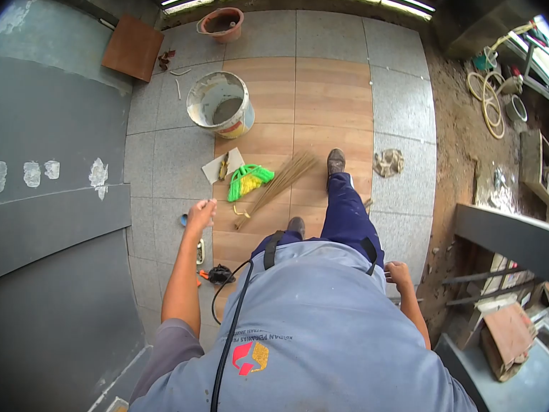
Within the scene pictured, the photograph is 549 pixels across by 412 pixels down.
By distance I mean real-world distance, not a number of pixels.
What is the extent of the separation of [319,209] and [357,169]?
340 mm

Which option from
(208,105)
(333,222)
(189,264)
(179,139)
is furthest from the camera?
(179,139)

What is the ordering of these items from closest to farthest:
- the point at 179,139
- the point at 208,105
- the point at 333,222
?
the point at 333,222, the point at 208,105, the point at 179,139

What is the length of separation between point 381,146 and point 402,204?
0.387 meters

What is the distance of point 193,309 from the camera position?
0.409 m

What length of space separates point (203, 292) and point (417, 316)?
1400 millimetres

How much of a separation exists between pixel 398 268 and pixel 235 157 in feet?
3.537

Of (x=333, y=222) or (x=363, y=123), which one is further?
(x=363, y=123)

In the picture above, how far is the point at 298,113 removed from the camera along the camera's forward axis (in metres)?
1.248

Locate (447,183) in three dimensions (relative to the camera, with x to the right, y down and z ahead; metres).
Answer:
(1.174, -0.168, 1.150)

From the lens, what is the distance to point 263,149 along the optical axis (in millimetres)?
1286

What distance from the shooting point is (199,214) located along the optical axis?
0.560 metres

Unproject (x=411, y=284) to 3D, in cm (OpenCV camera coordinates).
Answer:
(40.7, 22.7, 52.7)

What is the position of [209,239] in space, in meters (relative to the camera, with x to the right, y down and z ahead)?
(-0.427, 0.218, 1.389)

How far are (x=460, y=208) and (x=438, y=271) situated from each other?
49.3 centimetres

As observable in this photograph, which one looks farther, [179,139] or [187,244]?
[179,139]

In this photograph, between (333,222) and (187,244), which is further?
(333,222)

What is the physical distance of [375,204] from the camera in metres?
1.240

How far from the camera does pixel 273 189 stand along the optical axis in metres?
1.286

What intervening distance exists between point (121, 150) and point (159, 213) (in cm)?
60.9

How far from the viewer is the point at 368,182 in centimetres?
123.4

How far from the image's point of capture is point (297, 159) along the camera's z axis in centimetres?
126.2

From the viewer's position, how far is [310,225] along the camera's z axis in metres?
1.282
